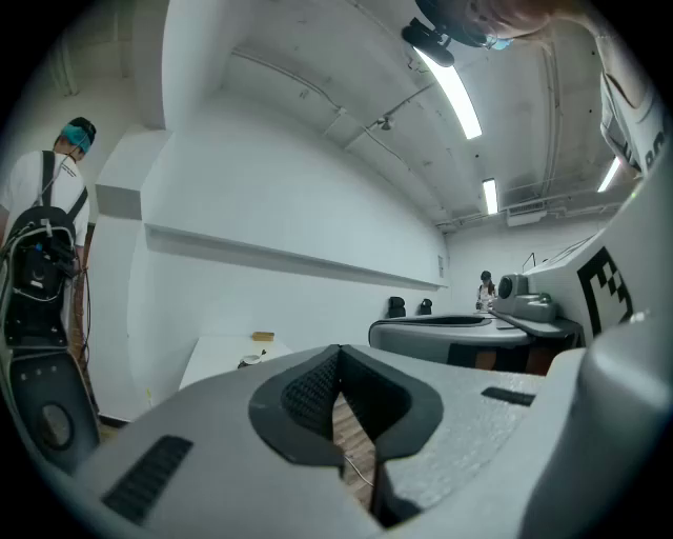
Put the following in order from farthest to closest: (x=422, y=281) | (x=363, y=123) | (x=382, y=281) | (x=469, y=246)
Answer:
(x=469, y=246) > (x=422, y=281) > (x=382, y=281) > (x=363, y=123)

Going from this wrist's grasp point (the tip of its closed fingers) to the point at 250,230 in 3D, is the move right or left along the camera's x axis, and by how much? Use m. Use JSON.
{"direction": "left", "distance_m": 0.695}

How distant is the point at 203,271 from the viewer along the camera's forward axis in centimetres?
102.3

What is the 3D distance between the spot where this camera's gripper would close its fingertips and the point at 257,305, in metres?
1.366

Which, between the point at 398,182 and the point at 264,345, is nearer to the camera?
the point at 264,345

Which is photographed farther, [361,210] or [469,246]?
[469,246]

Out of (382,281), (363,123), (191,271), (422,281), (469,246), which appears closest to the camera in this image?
(191,271)

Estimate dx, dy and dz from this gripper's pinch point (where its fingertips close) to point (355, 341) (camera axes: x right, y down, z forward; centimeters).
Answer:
(22.0, 86.4, 175.7)

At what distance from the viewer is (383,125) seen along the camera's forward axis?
1365 mm

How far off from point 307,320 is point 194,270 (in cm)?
109.7

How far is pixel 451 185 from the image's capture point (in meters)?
2.569

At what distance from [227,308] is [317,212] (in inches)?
47.72

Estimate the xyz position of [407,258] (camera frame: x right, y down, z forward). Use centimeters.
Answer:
(118.5, -16.5, 256.3)

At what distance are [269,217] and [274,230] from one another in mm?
119

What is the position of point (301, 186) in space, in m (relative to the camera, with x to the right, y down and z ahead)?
(-0.365, -0.819, 1.474)

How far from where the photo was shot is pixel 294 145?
1.465m

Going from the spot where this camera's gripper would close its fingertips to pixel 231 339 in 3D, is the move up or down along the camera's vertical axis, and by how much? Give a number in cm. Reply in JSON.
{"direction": "down", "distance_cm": 49.1}

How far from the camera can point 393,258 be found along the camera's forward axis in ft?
7.517

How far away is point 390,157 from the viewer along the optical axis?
81.52 inches

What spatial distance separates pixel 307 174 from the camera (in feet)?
5.034

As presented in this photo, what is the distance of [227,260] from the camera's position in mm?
1148

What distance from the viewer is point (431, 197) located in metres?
2.824

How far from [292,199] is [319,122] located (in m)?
1.215

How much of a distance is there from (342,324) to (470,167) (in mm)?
3375

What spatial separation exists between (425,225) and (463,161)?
1568mm

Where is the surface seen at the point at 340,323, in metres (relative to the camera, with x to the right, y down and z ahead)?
(0.029, 0.636, 1.755)

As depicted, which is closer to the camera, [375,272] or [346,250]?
[346,250]
